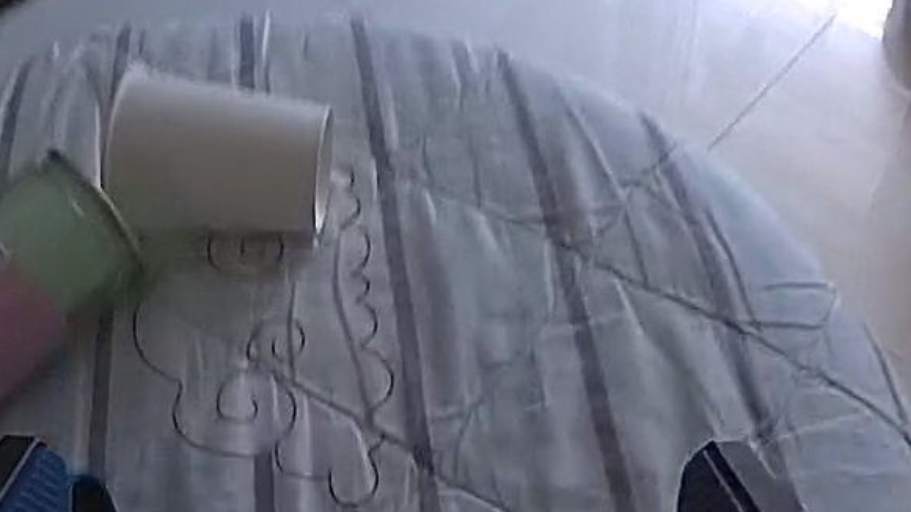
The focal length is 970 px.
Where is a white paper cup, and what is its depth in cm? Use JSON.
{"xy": [198, 159], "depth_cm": 38.3}
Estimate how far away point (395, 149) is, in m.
0.441
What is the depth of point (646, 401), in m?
0.345
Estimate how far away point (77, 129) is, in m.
0.472
